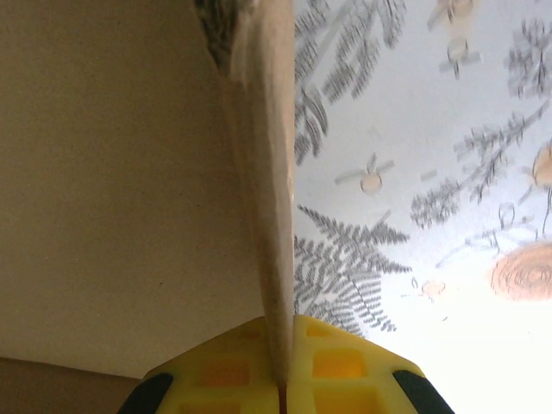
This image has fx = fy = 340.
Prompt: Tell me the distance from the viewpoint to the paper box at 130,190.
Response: 13.0 centimeters

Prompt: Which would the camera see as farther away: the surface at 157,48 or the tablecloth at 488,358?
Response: the tablecloth at 488,358

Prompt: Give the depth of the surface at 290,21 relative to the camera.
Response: 9.7 centimeters

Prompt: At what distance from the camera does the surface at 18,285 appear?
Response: 16.0 centimeters

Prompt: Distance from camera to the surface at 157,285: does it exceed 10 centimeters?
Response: yes

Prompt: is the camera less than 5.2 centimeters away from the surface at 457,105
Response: no

